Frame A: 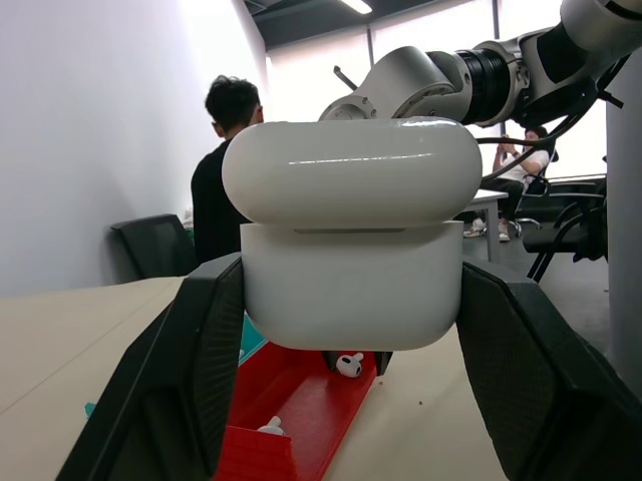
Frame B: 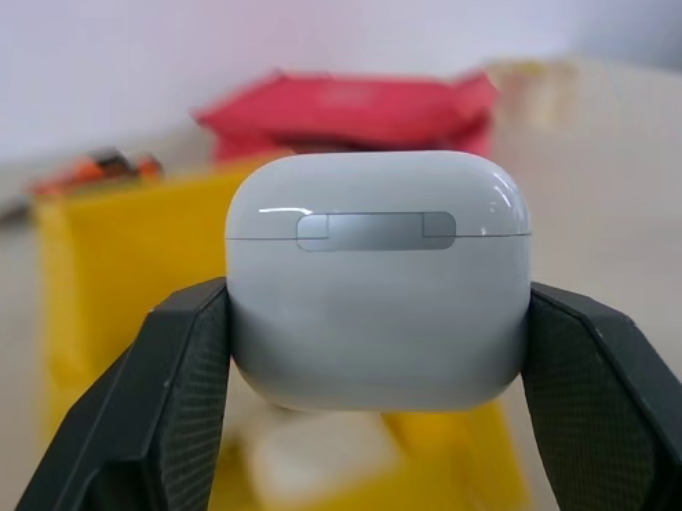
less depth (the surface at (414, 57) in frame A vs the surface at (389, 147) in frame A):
surface at (389, 147) in frame A
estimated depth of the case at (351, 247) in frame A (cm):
8.6
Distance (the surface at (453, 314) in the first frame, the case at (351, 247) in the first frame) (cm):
2.8
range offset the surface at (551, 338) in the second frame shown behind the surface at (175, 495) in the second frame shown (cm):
2.2
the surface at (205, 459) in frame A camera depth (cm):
6.8
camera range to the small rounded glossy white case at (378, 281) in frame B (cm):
8.9
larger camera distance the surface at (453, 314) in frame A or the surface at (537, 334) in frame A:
surface at (453, 314) in frame A
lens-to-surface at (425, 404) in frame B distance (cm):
9.0
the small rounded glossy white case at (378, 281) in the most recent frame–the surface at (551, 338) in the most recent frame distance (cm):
2.9
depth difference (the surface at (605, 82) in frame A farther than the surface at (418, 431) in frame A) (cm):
5.2
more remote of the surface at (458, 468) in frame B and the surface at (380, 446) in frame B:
surface at (380, 446) in frame B
